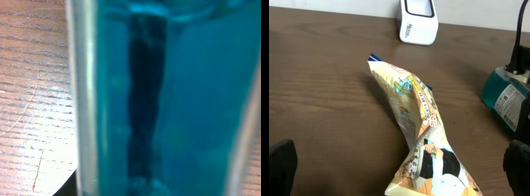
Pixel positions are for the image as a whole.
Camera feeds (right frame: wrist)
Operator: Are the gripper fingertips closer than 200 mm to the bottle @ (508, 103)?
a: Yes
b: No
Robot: b: No
